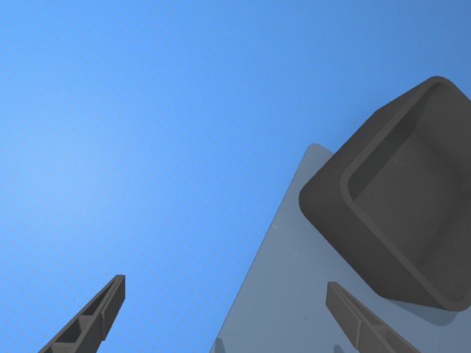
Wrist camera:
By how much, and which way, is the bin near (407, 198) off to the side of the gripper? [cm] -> right by 24.6 centimetres
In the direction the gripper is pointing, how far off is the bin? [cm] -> roughly 25.3 centimetres
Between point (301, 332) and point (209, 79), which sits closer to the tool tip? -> point (301, 332)
